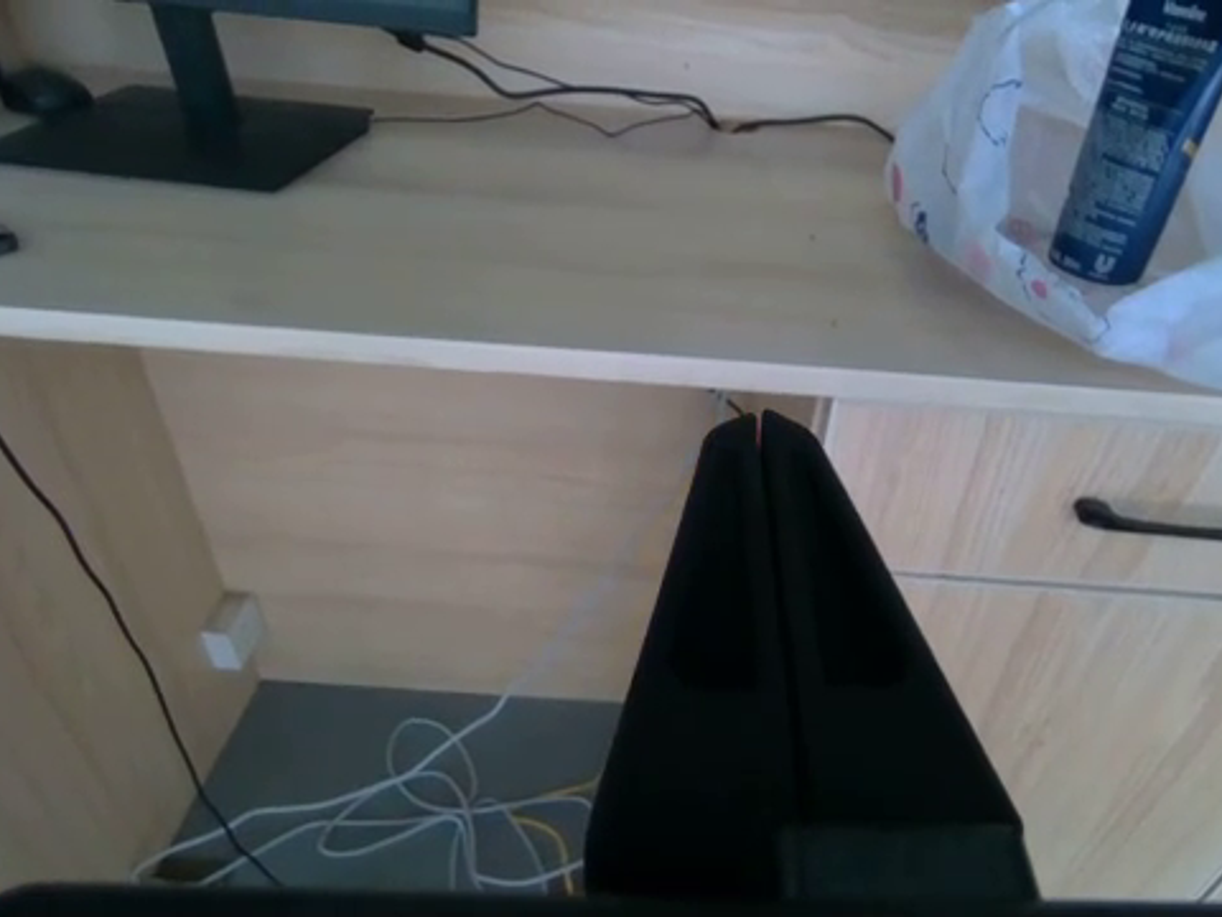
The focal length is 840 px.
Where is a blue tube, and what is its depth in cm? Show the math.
Position in the image: (1116, 220)
Endpoints: (1095, 105), (1195, 150)
Apparent size = √((1195 − 1095)² + (150 − 105)²) = 110 px
True size ≈ 6.3 cm
Distance = focal length × true size ÷ apparent size = 840 × 6.3 ÷ 110 = 48.1 cm
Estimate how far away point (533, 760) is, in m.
1.28
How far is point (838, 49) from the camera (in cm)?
78.3
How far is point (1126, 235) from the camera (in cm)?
48.9
